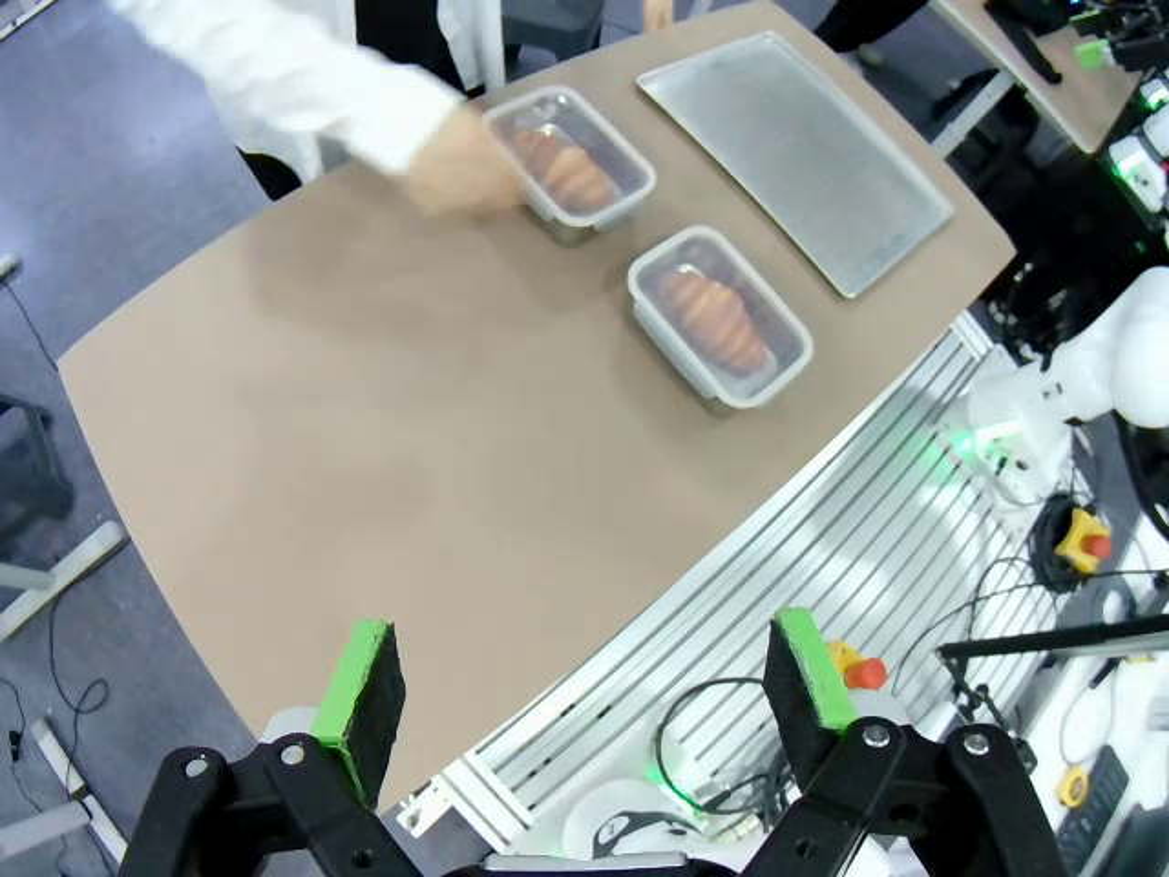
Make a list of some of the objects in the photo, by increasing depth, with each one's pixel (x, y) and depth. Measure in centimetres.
1. croissant: [713, 315], 67.7 cm
2. clear plastic container: [715, 318], 67.7 cm
3. red emergency stop button: [868, 675], 67.7 cm
4. croissant: [563, 169], 69.2 cm
5. black keyboard: [1080, 832], 69.9 cm
6. yellow tape measure: [1073, 788], 71.5 cm
7. clear plastic container: [623, 178], 72.5 cm
8. red emergency stop button: [1100, 547], 80.1 cm
9. silver metal tray: [848, 198], 81.4 cm

